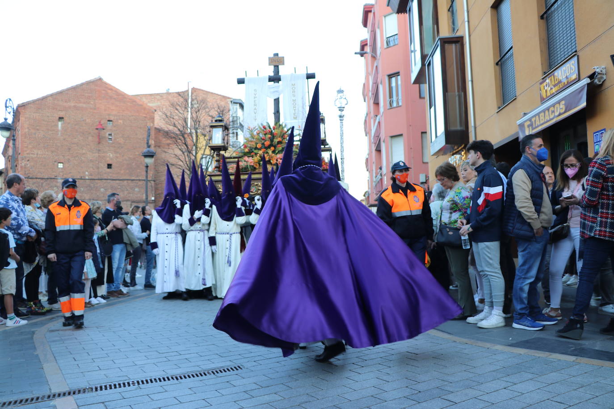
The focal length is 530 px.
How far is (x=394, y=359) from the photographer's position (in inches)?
198

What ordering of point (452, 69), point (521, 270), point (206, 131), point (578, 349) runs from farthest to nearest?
point (206, 131) > point (452, 69) > point (521, 270) > point (578, 349)

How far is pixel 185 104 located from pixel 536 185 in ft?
140

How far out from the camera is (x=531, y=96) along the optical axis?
11273 millimetres

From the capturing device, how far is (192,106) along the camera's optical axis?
46.0 m

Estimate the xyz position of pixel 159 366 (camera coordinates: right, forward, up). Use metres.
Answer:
(-1.41, 5.05, -1.55)

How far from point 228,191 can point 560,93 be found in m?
6.43

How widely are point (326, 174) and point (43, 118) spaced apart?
50481 millimetres

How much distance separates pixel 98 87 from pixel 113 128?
4.14 m

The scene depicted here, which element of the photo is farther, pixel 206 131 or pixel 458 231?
pixel 206 131

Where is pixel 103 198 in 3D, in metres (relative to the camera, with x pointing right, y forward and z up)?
(-19.16, 49.78, 0.52)

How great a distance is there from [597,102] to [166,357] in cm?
763

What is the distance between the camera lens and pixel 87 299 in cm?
1006

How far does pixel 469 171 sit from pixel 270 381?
408 cm

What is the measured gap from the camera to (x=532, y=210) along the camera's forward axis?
5855 mm

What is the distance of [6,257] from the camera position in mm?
7520

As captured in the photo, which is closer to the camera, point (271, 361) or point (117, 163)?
point (271, 361)

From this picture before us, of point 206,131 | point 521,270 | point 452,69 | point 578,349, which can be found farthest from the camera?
point 206,131

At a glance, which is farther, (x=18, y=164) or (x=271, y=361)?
(x=18, y=164)

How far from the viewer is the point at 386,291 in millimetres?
4645

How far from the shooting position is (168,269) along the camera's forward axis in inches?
425

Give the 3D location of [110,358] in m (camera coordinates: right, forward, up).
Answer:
(-2.04, 5.49, -1.59)

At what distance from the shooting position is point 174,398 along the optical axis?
4.00 meters
